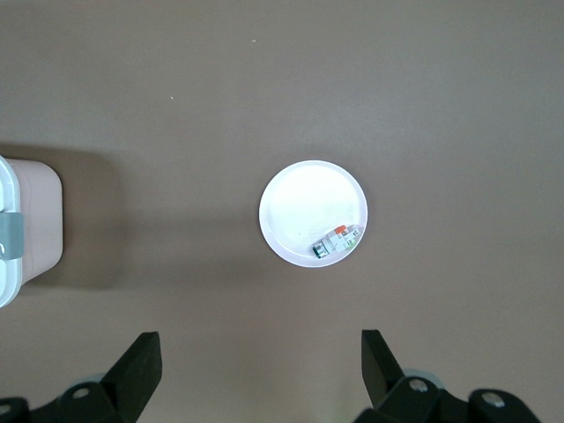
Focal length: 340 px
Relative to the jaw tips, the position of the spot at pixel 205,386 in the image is lower.
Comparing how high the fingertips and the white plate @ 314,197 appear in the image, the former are lower.
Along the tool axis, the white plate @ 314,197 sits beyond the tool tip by 43.3 centimeters.
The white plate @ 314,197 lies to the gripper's right.
